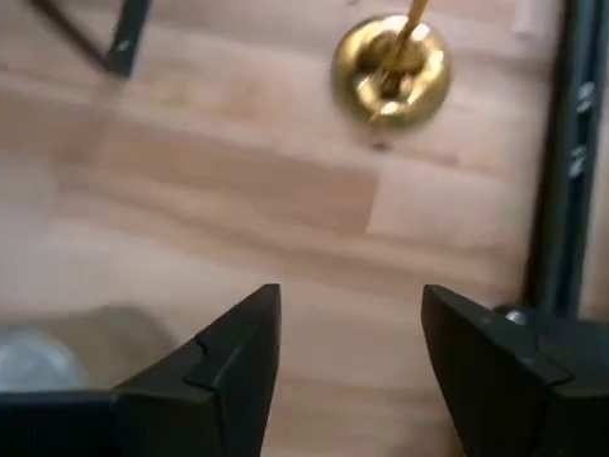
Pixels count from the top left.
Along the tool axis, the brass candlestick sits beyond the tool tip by 5.6 in.
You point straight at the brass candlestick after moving 1.1 in right and 2.5 in up.
